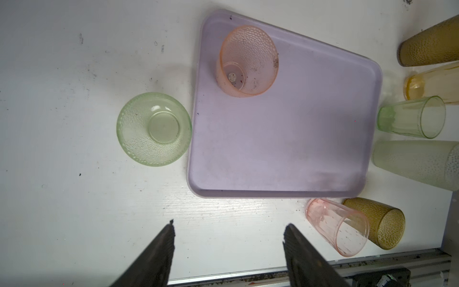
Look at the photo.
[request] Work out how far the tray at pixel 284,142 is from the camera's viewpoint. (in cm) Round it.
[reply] 30 cm
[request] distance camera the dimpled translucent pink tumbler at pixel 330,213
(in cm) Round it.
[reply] 28 cm
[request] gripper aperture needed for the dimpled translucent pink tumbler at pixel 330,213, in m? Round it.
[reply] 0.06 m
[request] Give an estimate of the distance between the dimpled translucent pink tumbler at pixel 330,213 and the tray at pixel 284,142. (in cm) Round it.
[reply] 14 cm
